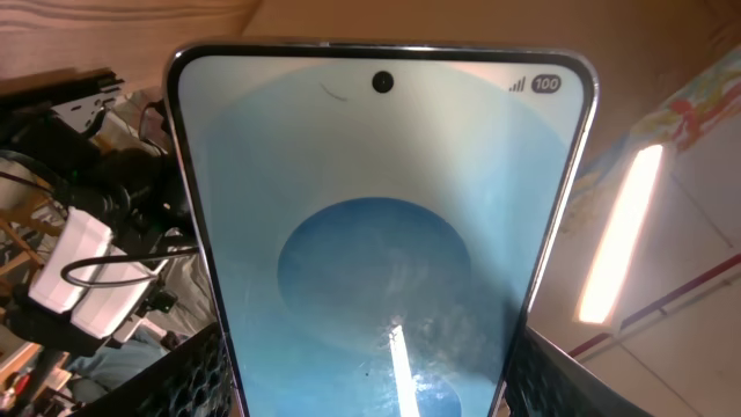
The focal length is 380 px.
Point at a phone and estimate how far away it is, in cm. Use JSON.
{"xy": [379, 158], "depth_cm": 6.3}
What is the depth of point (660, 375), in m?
1.804
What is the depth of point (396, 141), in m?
0.062
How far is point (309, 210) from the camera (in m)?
0.068
